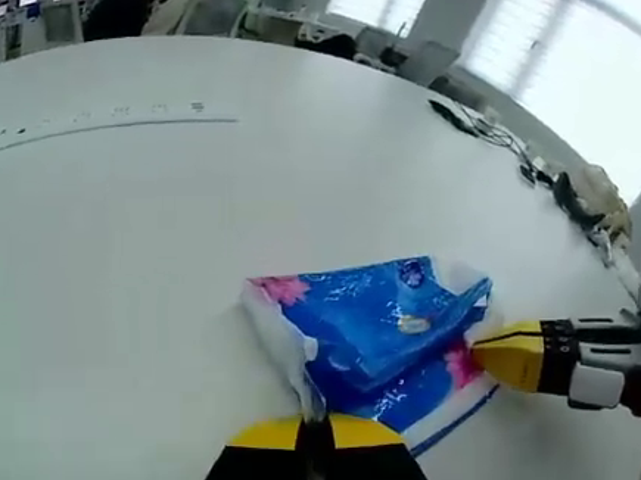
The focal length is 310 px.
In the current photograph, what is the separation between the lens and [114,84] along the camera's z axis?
0.31m

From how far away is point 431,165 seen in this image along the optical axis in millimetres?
391

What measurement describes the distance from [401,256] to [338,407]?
0.14 meters

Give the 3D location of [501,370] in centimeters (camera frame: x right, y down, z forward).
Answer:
(10.6, 7.1, 14.7)

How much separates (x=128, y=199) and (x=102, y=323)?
3.66 inches

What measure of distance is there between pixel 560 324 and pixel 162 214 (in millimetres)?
257

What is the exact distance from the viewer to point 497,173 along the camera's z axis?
0.53 m

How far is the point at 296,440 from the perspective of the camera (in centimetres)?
8.4

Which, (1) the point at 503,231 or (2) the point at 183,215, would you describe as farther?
(1) the point at 503,231

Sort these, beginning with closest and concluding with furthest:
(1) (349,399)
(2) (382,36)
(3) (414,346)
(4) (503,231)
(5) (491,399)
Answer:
(1) (349,399)
(3) (414,346)
(5) (491,399)
(4) (503,231)
(2) (382,36)

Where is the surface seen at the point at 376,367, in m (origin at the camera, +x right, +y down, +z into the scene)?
(0.024, 0.052, 0.119)

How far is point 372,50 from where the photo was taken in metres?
2.28

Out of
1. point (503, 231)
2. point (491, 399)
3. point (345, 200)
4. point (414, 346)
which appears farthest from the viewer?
point (503, 231)

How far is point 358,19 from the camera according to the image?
2991mm

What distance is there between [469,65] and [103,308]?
2.72 m

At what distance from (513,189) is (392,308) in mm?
498

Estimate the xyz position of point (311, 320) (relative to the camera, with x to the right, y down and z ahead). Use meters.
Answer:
(-0.004, 0.034, 0.131)

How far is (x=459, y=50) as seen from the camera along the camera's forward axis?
6.727 feet

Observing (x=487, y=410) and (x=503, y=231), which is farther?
(x=503, y=231)

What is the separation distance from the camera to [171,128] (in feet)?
0.84

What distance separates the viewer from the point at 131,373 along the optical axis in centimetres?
10.6

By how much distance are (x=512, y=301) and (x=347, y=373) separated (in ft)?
0.68

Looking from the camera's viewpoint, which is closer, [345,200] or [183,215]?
[183,215]
